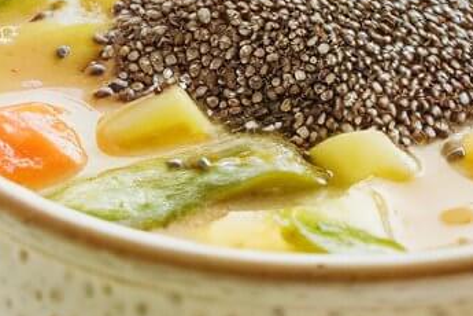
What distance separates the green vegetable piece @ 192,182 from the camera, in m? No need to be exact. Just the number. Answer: 0.38
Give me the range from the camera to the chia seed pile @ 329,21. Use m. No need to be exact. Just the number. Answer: 0.41
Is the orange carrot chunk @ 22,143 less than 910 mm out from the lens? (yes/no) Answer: Yes.
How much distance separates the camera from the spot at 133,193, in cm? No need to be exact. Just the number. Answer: 38
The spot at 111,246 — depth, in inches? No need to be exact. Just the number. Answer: 13
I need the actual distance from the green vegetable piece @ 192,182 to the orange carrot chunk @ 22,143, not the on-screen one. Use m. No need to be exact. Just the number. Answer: 0.03
